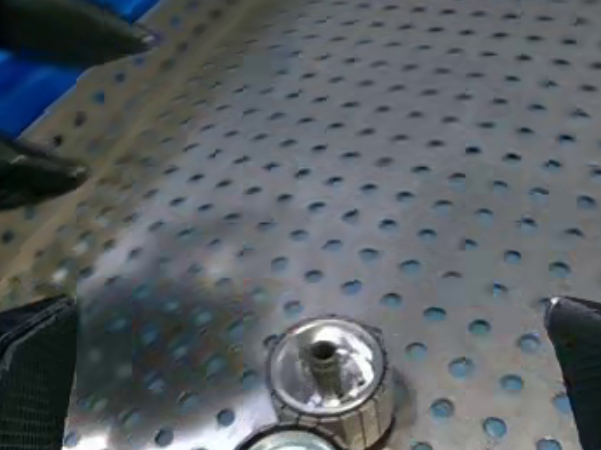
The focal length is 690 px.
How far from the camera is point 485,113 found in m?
0.29

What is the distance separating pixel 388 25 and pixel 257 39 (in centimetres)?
6.7

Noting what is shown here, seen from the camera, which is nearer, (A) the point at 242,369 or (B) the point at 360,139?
(A) the point at 242,369

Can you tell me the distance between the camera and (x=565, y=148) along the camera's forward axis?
0.27 metres

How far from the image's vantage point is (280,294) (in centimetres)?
24.6

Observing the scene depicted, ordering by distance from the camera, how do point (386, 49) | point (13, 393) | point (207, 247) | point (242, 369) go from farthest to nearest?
point (386, 49), point (207, 247), point (242, 369), point (13, 393)

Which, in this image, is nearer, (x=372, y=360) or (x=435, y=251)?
(x=372, y=360)

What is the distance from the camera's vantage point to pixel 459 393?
20.8 cm

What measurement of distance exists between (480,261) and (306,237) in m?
0.06

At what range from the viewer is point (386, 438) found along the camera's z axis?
7.97 inches

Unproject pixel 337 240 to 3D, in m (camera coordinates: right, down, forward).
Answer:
(0.014, 0.006, 0.259)

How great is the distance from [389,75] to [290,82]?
46 millimetres

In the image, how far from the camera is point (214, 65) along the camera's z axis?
0.35 meters

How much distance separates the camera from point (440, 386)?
0.21 m

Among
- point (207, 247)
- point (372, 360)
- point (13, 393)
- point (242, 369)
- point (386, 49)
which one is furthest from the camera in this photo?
point (386, 49)

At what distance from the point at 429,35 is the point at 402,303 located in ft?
0.50

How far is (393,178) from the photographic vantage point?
27.4cm

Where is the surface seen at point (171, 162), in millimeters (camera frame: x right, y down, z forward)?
(-58, -28, 305)

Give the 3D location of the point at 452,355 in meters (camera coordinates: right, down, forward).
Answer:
(0.048, 0.041, 0.217)

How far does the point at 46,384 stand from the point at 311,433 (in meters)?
0.10

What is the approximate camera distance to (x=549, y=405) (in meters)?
0.20

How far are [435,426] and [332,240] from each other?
0.08 m
